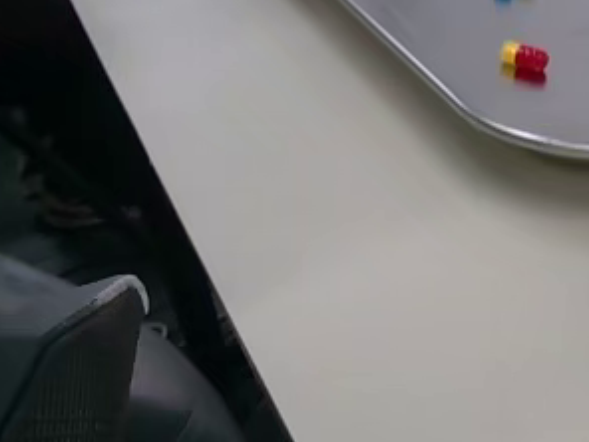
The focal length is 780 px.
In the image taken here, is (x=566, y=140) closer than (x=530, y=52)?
Yes

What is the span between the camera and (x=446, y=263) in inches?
7.99

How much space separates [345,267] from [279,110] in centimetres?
9.0

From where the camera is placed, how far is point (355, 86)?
0.930 feet

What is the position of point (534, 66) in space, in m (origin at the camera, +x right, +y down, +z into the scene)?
(0.084, -0.054, 0.269)

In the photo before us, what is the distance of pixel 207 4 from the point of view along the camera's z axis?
36.2 centimetres

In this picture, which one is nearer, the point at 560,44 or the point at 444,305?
the point at 444,305

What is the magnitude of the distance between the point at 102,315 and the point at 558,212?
6.10 inches

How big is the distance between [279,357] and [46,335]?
113 millimetres

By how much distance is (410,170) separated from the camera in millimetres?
238

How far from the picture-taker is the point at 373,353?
18.2cm

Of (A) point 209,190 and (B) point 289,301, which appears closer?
(B) point 289,301

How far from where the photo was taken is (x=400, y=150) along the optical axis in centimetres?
24.8

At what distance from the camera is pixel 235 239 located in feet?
0.73

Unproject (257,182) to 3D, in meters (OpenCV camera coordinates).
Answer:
(-0.012, -0.012, 0.245)

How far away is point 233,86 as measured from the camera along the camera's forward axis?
296 mm

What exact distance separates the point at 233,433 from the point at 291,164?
33.4cm

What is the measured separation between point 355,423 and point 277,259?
60 mm

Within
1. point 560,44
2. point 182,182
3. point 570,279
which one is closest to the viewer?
point 570,279

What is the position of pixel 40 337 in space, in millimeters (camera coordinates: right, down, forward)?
(-25, 11, 76)

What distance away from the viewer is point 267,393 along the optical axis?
0.18 m

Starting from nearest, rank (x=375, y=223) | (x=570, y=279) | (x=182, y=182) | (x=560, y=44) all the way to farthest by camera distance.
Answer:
(x=570, y=279)
(x=375, y=223)
(x=182, y=182)
(x=560, y=44)

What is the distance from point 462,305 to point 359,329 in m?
0.03
